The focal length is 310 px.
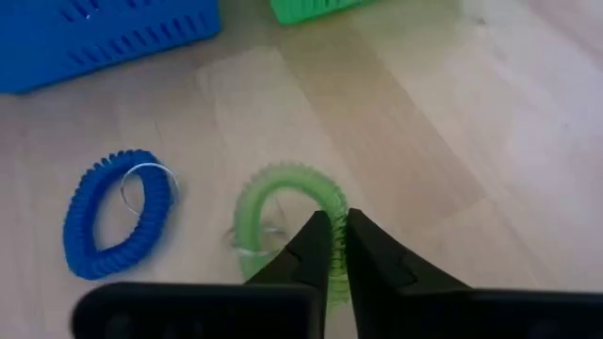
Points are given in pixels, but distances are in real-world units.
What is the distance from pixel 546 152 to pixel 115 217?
0.20 metres

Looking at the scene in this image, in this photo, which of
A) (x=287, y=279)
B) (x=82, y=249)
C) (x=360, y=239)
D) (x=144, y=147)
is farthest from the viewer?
(x=144, y=147)

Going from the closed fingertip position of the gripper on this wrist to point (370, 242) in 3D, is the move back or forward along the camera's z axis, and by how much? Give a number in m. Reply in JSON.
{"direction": "back", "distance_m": 0.031}

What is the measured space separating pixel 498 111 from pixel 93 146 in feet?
0.67

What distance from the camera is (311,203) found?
5.29 inches

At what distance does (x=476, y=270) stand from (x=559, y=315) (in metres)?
0.10

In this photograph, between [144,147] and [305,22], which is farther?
[305,22]

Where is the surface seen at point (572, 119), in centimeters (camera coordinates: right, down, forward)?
(13.0, -2.6, 14.6)

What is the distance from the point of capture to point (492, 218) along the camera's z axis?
5.04 inches

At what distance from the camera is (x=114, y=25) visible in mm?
147

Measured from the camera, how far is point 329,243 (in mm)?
83

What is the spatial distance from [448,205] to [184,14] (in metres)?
0.16

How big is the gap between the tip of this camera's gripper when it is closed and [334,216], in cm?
0.4

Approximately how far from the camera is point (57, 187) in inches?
5.68

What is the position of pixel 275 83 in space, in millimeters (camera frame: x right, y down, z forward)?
(-15, -48, 164)

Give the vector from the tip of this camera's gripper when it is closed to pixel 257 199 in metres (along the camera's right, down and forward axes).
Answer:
(-0.031, -0.007, 0.025)

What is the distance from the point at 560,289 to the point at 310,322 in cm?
13.2

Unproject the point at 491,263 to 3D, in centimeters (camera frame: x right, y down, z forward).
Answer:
(7.5, 3.6, 12.1)

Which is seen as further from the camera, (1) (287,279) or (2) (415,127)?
(2) (415,127)

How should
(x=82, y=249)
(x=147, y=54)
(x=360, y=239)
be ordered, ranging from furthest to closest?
(x=147, y=54), (x=82, y=249), (x=360, y=239)

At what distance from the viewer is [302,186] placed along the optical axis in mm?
134

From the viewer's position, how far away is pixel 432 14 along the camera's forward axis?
0.589 feet

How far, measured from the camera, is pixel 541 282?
4.60 inches

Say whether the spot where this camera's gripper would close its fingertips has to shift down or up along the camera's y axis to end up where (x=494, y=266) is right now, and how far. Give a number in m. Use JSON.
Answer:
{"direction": "down", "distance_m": 0.018}

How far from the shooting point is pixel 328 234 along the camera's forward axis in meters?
0.09

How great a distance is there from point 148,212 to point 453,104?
6.02 inches
